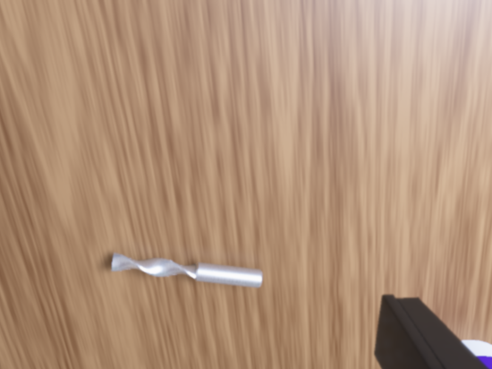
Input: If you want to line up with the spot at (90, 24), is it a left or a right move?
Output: Left
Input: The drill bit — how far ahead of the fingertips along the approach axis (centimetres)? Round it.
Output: 20 centimetres
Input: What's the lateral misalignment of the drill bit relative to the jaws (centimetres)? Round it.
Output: Right by 1 centimetre
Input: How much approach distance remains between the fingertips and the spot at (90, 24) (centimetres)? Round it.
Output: 20 centimetres
